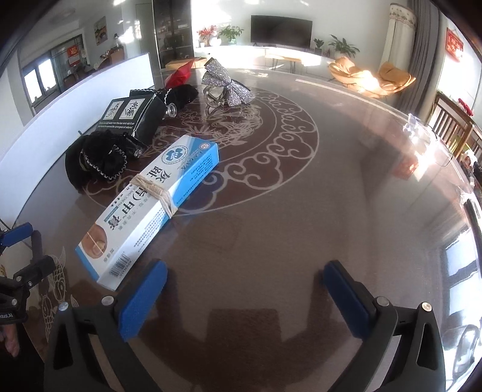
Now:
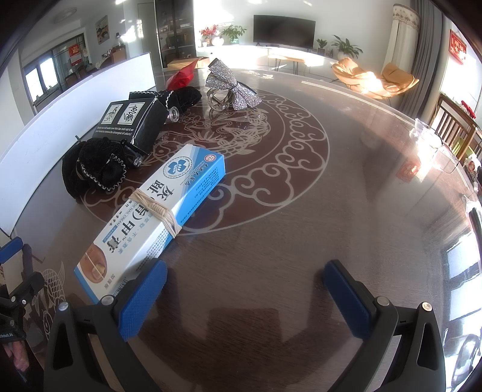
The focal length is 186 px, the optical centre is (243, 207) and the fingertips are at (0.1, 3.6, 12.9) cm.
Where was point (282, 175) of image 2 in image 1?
[272, 162]
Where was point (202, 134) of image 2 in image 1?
[198, 128]
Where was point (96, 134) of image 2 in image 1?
[98, 128]
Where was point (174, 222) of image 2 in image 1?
[171, 202]
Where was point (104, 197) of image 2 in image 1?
[105, 186]
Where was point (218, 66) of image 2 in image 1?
[213, 65]
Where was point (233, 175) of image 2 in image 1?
[227, 162]
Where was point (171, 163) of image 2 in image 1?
[169, 152]
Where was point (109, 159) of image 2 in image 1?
[111, 150]
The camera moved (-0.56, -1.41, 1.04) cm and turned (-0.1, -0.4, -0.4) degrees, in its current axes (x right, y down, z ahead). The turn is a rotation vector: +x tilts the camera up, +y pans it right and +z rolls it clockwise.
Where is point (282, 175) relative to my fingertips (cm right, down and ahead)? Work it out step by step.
Same point in image 1: (272, 162)
Lens distortion: small
Corrected for the turn = (272, 162) rotated by (0.1, 0.4, 0.4) degrees = (274, 162)
Disparity in y = 162 - 175 = -13 px
Pixels from centre = 162 - 207 = -45 px
Depth = (focal length · move down - pixels from centre · move ahead) / disparity = (186 · (-1.41) - (-45) · 1.04) / (-13) = (-262.26 - (-46.8)) / (-13) = -215.46 / (-13) = 16.6 cm
Right of the camera = (x - centre x) · depth / focal length = (282 - 243) · 16.6 / 186 = 3.5 cm
Down from the camera = (y - centre y) · depth / focal length = (175 - 207) · 16.6 / 186 = -2.9 cm
From the fingertips = (right, down, depth) - fingertips = (3.5, -2.9, 16.6) - (0.1, 3.6, 12.9) = (3.4, -6.5, 3.7) cm
Would the fingertips close on that exact spot? no
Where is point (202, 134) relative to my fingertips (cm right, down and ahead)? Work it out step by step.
Same point in image 1: (198, 128)
Lens distortion: small
Corrected for the turn = (198, 128) rotated by (0.1, 0.4, 0.4) degrees = (200, 127)
Disparity in y = 127 - 134 = -7 px, too small to triangulate
Depth ≈ 20.4 cm
Right of the camera ≈ -4.9 cm
Down from the camera ≈ -8.5 cm
From the fingertips = (right, down, depth) - fingertips = (-4.9, -8.5, 20.4) - (0.1, 3.6, 12.9) = (-5.0, -12.1, 7.5) cm
Would the fingertips close on that exact spot? no
